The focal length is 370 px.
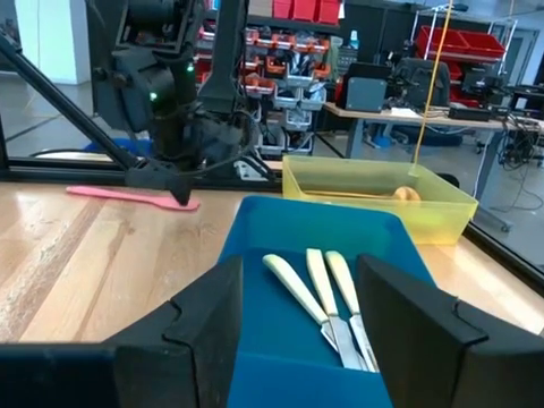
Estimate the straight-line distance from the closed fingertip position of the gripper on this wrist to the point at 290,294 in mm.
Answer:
284

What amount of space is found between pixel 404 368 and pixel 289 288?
0.306m

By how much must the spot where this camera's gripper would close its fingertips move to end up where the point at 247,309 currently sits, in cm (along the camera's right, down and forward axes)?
(-3.2, 8.3, 24.4)

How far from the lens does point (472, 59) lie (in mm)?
3774

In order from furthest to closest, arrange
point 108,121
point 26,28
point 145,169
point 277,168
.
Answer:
point 26,28 → point 277,168 → point 145,169 → point 108,121

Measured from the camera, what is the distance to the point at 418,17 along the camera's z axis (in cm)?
389.5

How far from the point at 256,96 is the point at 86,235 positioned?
1.735 meters

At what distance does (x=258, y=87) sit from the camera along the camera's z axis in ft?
6.601

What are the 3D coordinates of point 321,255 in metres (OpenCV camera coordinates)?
(0.058, 0.062, 0.440)

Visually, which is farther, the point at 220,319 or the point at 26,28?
the point at 26,28

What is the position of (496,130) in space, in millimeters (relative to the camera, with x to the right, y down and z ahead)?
(1576, -513, 2599)

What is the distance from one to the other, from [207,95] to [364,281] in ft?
1.651

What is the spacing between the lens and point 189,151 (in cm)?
42.8

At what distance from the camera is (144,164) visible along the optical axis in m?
0.421

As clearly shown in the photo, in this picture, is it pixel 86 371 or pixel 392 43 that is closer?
pixel 86 371

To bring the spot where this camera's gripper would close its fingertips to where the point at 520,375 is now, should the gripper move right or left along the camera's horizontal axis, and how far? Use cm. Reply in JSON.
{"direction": "right", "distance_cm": 2.4}

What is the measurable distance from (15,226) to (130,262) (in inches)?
6.71

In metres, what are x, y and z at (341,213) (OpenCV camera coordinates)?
(0.082, 0.012, 0.437)

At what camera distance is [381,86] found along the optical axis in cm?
216.0

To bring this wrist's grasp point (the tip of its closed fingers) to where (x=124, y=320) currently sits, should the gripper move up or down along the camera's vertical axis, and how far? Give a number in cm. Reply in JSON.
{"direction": "down", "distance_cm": 8.4}

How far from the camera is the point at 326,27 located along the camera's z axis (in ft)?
6.698

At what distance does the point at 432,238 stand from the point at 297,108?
5.486 ft

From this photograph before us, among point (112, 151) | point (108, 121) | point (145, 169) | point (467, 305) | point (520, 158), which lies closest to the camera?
point (467, 305)

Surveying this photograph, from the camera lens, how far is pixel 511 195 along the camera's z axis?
3.285 meters

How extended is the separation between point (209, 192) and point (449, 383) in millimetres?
571

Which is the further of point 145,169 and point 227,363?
point 145,169

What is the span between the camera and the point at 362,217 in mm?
440
